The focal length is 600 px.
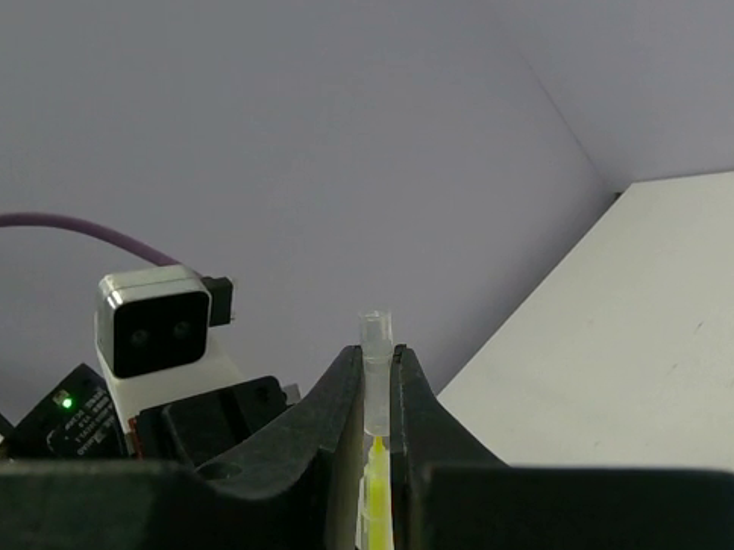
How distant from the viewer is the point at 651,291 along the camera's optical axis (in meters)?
0.668

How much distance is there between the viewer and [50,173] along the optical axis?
683 mm

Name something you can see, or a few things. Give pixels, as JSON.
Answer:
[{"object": "clear cap", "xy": [376, 331]}]

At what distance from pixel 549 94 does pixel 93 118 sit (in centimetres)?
63.7

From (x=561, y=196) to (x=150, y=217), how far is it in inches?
23.97

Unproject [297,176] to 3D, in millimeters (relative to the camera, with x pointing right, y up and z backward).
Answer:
(-89, 128, -785)

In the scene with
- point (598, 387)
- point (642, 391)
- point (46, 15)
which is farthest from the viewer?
point (46, 15)

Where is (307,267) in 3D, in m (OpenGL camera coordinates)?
(-0.078, 0.010, -0.794)

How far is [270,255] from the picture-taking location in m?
0.776

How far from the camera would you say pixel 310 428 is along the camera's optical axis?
0.306ft

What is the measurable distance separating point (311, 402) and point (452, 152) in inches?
31.33

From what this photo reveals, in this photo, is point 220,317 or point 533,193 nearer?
point 220,317

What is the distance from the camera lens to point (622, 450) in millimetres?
518

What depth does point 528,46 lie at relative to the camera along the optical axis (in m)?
0.865

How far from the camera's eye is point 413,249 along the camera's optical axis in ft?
2.781

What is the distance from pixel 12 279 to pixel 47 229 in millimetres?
65

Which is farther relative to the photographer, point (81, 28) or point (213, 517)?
point (81, 28)

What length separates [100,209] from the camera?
70.3 centimetres
